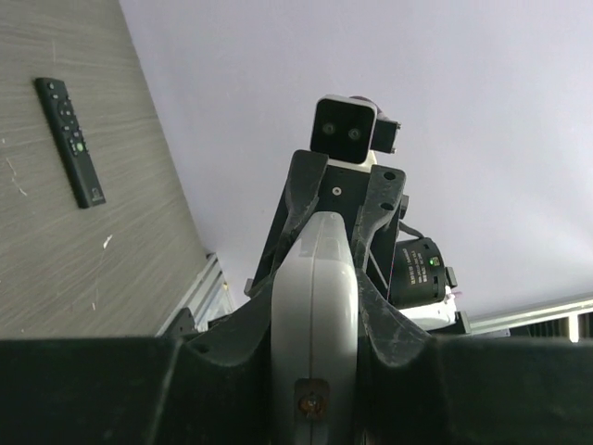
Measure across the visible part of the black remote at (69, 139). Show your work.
True span ≈ 15.0 cm
Endpoints: (47, 78), (93, 205)
Apparent span = √((93 − 47)² + (205 − 78)²) = 135 px
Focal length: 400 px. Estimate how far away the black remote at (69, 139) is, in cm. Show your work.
Distance = focal length × true span ÷ apparent span = 400 × 15.0 ÷ 135 = 44.4 cm
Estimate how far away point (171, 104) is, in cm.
75.2
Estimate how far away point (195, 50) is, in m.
0.728
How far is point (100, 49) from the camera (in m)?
0.590
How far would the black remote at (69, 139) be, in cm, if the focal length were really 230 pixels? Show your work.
Distance = focal length × true span ÷ apparent span = 230 × 15.0 ÷ 135 = 25.6 cm
